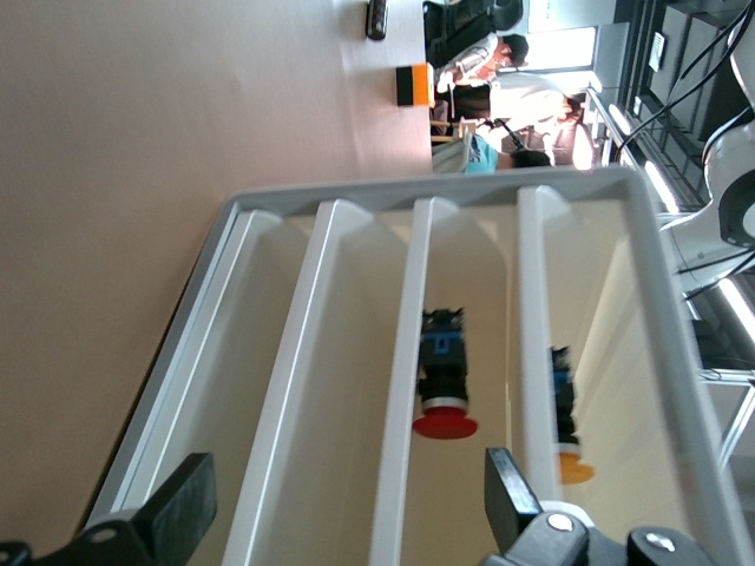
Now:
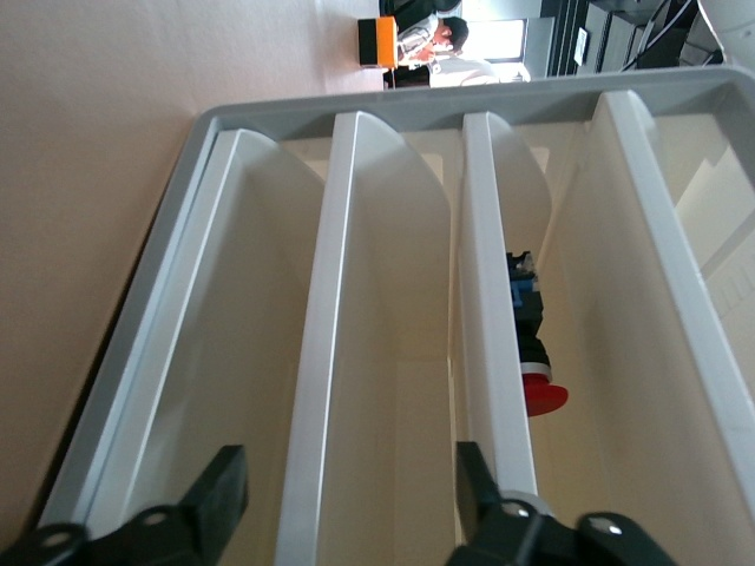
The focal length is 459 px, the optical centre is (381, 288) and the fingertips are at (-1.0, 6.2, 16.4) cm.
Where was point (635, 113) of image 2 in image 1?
[537, 208]
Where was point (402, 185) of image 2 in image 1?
[376, 249]
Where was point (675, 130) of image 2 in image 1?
[592, 211]
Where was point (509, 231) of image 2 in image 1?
[457, 290]
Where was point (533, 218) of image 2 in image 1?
[485, 277]
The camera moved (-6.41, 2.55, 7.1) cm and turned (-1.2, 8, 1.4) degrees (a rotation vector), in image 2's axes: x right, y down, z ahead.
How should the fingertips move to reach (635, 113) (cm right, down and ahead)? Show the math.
In image 1: (537, 208)
Lens distortion: small
With the camera's turn undone = (537, 208) rotated by (1.2, -8, -1.4) degrees = (467, 198)
Parallax in x = 467 - 635 = -168 px
Pixels from centre = 467 - 381 = 86 px
Depth = (focal length · move right - pixels from centre · move ahead) / parallax = (459 · (-6.41) - 86 · 7.1) / (-168) = (-2942.19 - 610.6) / (-168) = -3552.79 / (-168) = 21.1 cm
Right of the camera = (x - centre x) · depth / focal length = (635 - 381) · 21.1 / 459 = 11.7 cm
Down from the camera = (y - centre y) · depth / focal length = (113 - 288) · 21.1 / 459 = -8.0 cm
From the fingertips = (right, down, depth) - fingertips = (11.7, -8.0, 21.1) - (-1.0, 6.2, 16.4) = (12.7, -14.2, 4.7) cm
Would closing now pinch that exact spot? no
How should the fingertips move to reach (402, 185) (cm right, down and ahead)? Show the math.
In image 1: (376, 249)
Lens distortion: small
With the camera's turn undone = (376, 249) rotated by (1.2, -8, -1.4) degrees = (310, 240)
Parallax in x = 310 - 402 = -92 px
Pixels from centre = 310 - 381 = -71 px
Depth = (focal length · move right - pixels from centre · move ahead) / parallax = (459 · (-6.41) - (-71) · 7.1) / (-92) = (-2942.19 - (-504.1)) / (-92) = -2438.09 / (-92) = 26.5 cm
Right of the camera = (x - centre x) · depth / focal length = (402 - 381) · 26.5 / 459 = 1.2 cm
Down from the camera = (y - centre y) · depth / focal length = (185 - 288) · 26.5 / 459 = -5.9 cm
From the fingertips = (right, down, depth) - fingertips = (1.2, -5.9, 26.5) - (-1.0, 6.2, 16.4) = (2.2, -12.1, 10.1) cm
Would closing now pinch that exact spot? no
